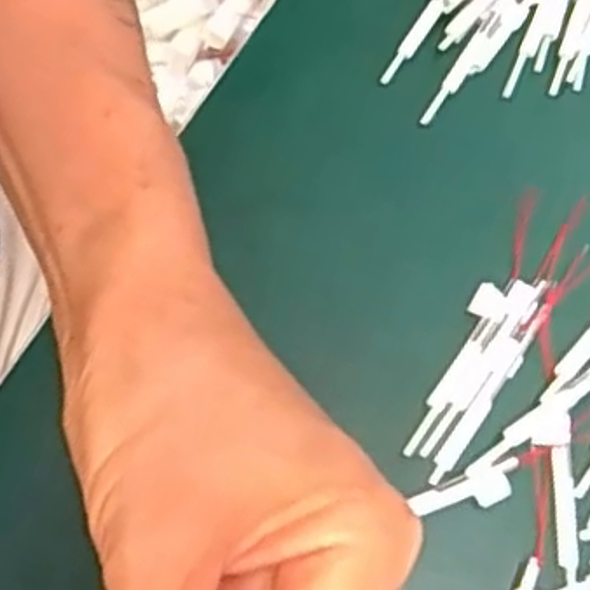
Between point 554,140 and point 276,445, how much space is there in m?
0.147

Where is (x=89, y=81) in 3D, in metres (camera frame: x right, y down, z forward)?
(-0.055, -0.057, 0.267)

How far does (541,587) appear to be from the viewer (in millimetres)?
273

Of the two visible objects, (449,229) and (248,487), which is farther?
(449,229)

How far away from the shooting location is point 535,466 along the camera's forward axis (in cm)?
27.9

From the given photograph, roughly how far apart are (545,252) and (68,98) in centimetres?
14.2

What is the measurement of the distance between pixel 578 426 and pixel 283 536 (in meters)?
0.101

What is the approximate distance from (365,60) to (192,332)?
5.34 inches

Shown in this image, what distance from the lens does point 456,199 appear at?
30.4 cm

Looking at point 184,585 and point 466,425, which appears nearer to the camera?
point 184,585

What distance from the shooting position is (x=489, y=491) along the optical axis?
0.909 feet

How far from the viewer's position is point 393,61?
322 mm

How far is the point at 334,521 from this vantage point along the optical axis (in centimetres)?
21.9

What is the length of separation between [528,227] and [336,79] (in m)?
0.077

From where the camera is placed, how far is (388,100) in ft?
1.046

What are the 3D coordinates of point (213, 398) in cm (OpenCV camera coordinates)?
(-1.7, 2.1, 22.0)

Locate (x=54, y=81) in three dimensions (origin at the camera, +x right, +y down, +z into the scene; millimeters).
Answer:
(-65, -57, 267)

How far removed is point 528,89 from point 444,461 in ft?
0.394

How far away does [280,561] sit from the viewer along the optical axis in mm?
222

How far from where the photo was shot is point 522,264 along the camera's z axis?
11.62 inches
